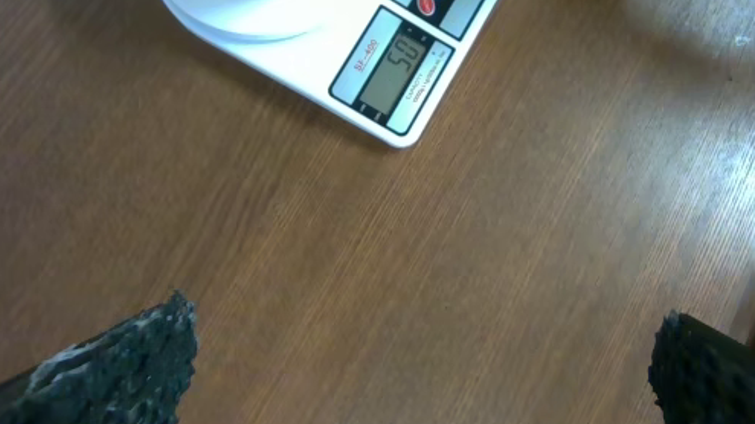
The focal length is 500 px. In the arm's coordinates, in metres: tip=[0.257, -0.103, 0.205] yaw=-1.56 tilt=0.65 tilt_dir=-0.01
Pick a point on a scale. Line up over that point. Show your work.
Scale: at (359, 35)
Going straight down, the gripper lands at: (423, 281)
Error right in the image ≈ -0.043 m
Error up in the image ≈ 0.150 m
Image right, in the arm's axes = (cos(yaw), sin(yaw)) = (cos(-1.56), sin(-1.56)) = (0.011, -1.000)
Image up, in the arm's axes = (-sin(yaw), cos(yaw)) = (1.000, 0.011)
Move = error right × image right + error up × image up = -0.043 × (0.011, -1.000) + 0.150 × (1.000, 0.011) = (0.150, 0.045) m
Target = tip + move = (0.257, -0.103) + (0.150, 0.045) = (0.407, -0.058) m
Length of the move = √(0.150² + 0.045²) = 0.157 m
Lined up before the move (within 0.02 m)? 0.157 ≥ 0.02, so no
